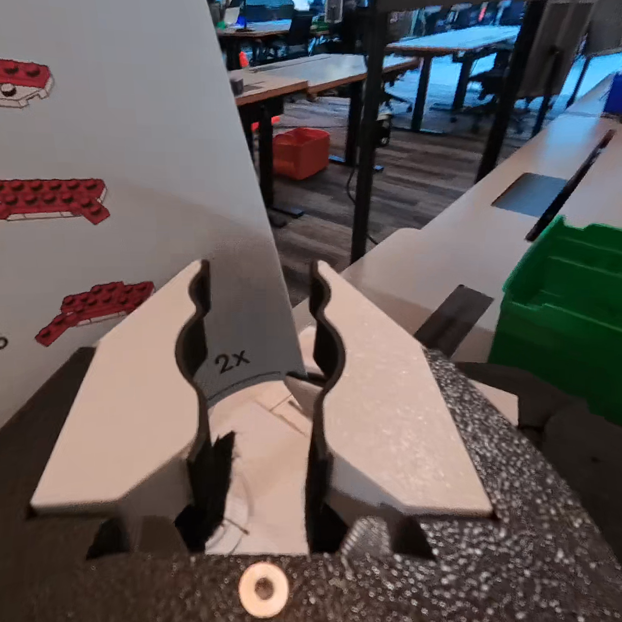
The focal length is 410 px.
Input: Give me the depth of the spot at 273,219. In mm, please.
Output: 2580 mm
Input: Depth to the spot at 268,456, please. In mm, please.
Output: 360 mm
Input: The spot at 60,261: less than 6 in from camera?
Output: yes
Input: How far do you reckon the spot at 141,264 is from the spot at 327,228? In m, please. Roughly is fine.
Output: 2.45 m
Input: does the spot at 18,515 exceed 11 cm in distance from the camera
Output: no
